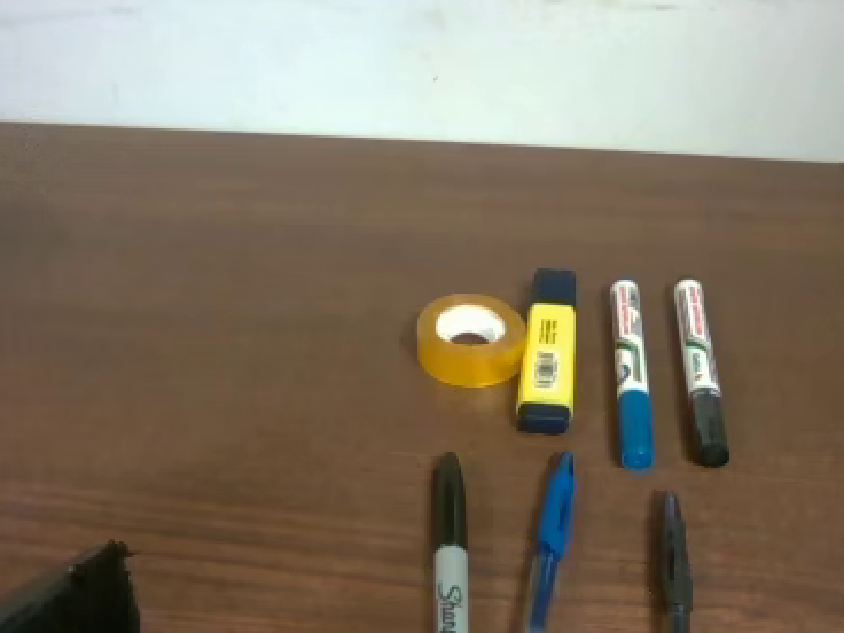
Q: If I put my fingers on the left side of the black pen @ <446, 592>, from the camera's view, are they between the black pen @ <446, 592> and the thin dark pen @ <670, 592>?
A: no
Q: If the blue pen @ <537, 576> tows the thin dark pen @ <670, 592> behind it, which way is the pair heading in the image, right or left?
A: left
